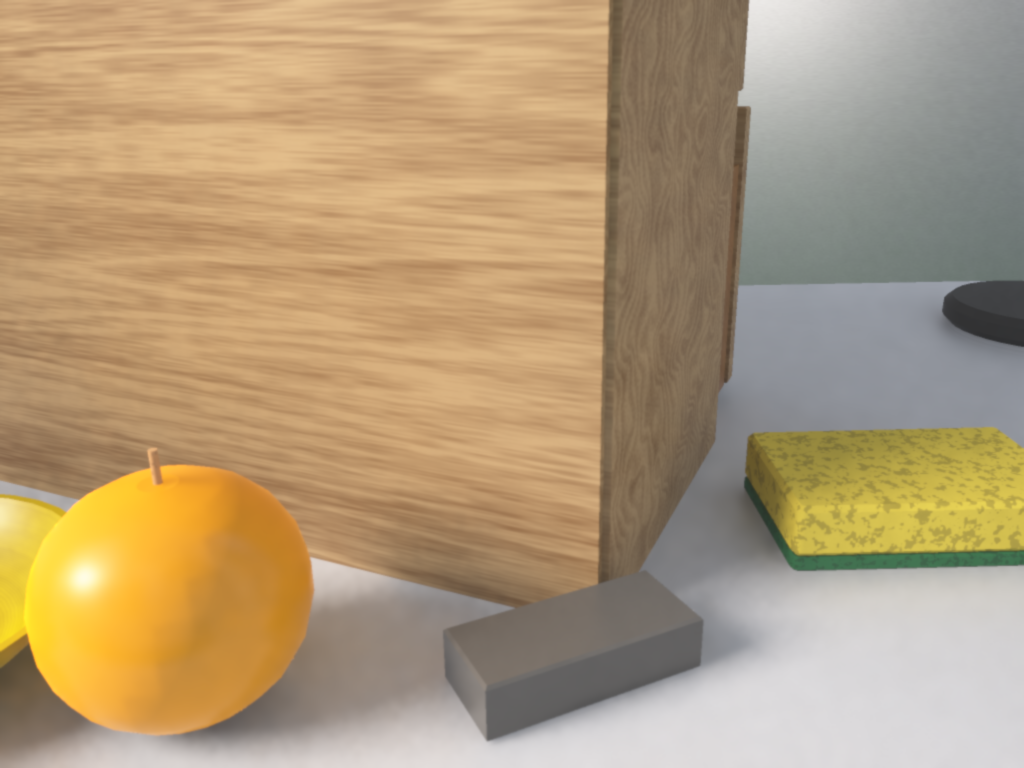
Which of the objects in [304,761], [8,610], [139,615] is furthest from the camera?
[8,610]

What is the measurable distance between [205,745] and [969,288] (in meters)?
0.597

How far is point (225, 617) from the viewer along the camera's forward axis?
0.232 m

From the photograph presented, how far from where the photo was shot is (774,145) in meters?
3.070

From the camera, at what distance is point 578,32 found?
0.794 ft

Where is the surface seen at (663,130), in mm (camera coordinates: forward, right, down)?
(289, 49, -81)

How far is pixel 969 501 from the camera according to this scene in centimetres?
32.7

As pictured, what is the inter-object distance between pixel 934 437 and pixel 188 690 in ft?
1.007

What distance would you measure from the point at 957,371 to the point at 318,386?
15.66 inches

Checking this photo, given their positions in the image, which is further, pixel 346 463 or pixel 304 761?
pixel 346 463

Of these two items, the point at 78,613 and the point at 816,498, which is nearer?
the point at 78,613

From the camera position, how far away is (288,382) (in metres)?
0.325

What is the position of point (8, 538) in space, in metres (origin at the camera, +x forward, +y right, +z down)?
(0.333, -0.186, 0.057)

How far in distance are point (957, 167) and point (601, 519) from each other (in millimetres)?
3030

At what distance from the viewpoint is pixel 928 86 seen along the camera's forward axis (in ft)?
9.306

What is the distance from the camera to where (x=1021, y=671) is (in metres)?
0.279

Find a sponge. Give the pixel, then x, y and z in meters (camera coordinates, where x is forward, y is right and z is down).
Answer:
(890, 497), at (0.331, 0.139, 0.042)

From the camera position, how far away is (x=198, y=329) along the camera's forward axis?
13.18 inches
